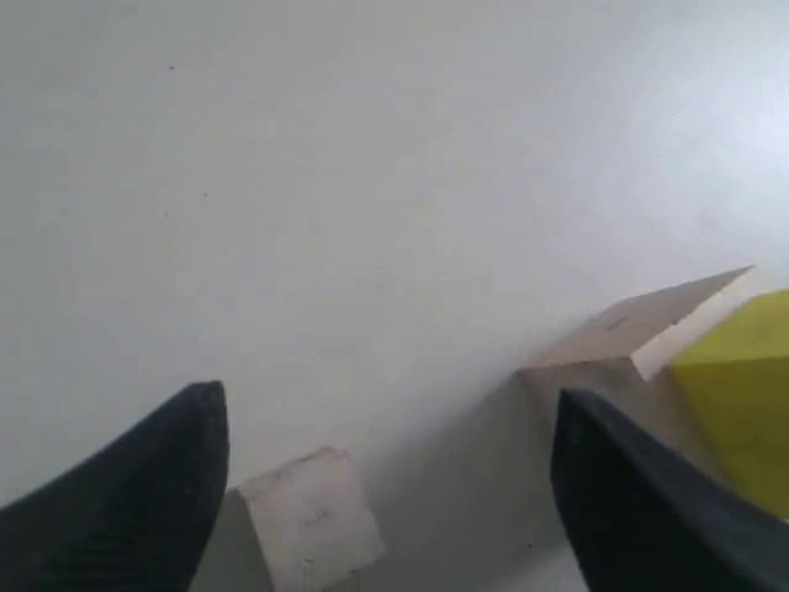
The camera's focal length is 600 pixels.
the yellow cube located at 732,373 lateral offset from jaws - right 108 millimetres
the slightly smaller wood cube located at 313,521 side relative to gripper (left/right) - left
